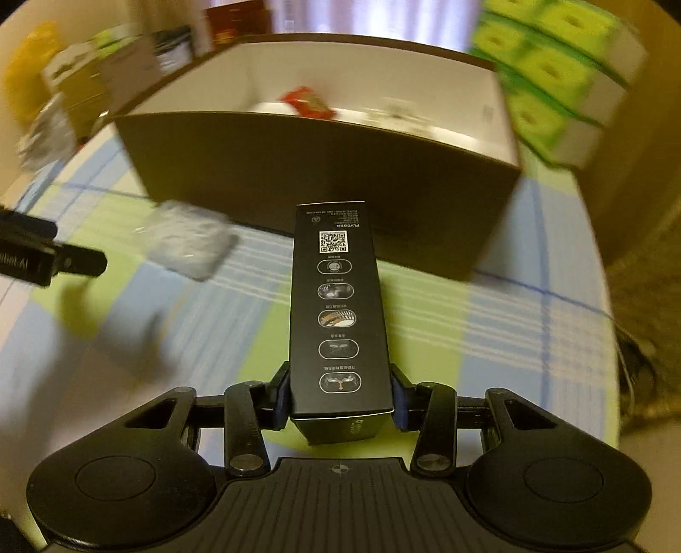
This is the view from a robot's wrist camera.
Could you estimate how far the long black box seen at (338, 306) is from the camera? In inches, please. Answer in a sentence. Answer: The z-distance from the camera to the long black box seen at (338, 306) is 5.2 inches.
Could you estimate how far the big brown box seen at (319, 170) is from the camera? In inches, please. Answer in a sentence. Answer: The z-distance from the camera to the big brown box seen at (319, 170) is 7.7 inches.
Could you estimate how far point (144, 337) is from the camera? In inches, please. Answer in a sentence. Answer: The z-distance from the camera to point (144, 337) is 8.7 inches.
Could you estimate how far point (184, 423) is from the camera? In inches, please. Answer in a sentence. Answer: The z-distance from the camera to point (184, 423) is 2.7 inches.
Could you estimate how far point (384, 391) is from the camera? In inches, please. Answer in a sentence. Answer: The z-distance from the camera to point (384, 391) is 4.3 inches.
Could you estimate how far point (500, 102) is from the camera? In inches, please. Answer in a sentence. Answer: The z-distance from the camera to point (500, 102) is 8.9 inches.
